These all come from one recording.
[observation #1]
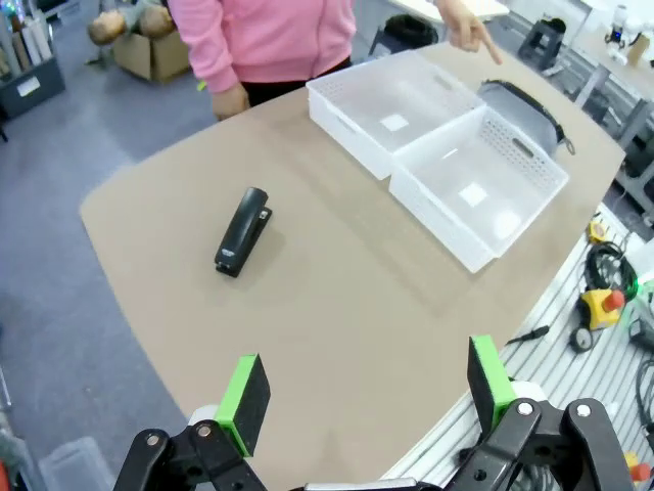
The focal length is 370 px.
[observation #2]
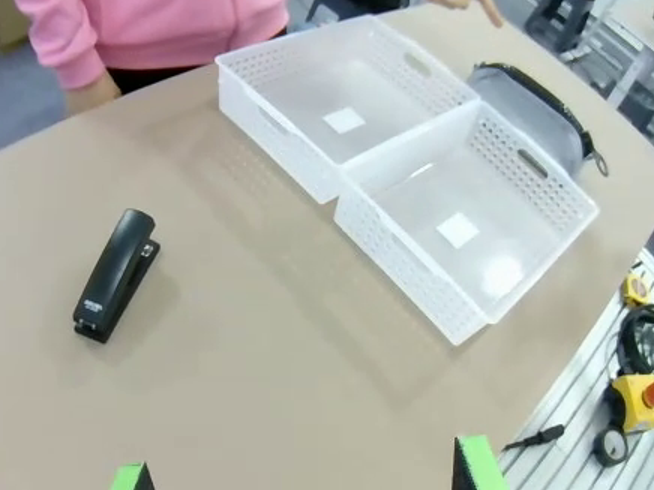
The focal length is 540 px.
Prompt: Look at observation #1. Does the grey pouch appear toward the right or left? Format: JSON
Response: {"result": "right"}

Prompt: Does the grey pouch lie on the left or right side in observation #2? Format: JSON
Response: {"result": "right"}

